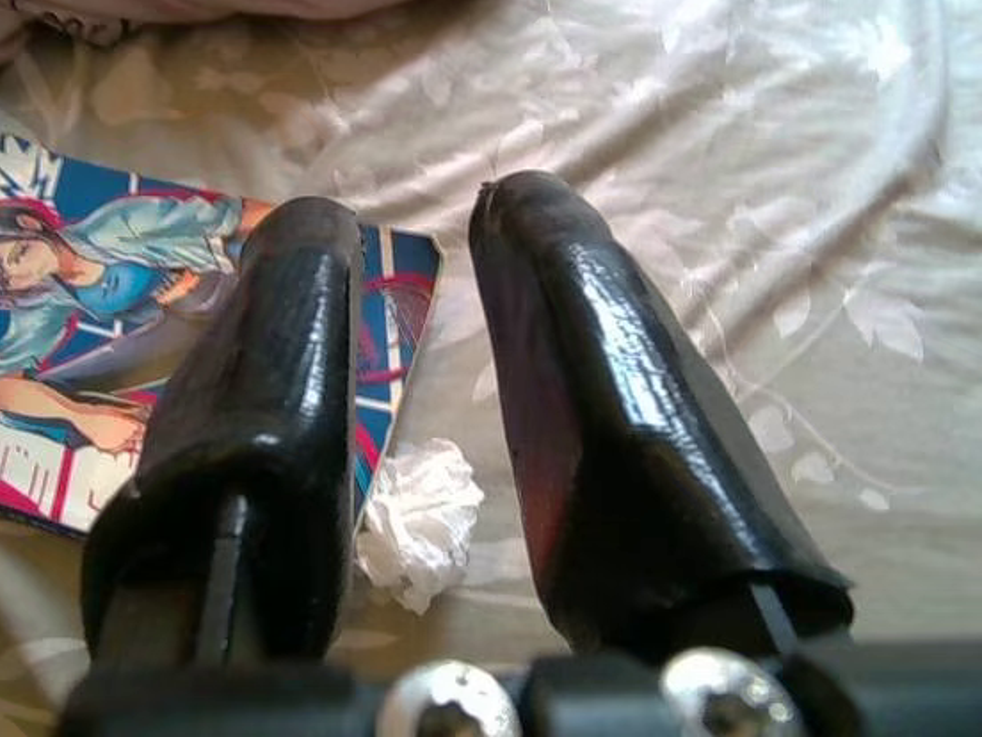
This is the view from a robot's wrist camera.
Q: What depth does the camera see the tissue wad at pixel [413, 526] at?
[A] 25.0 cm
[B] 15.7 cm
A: [A] 25.0 cm
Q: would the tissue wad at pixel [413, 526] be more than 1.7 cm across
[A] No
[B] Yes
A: [B] Yes
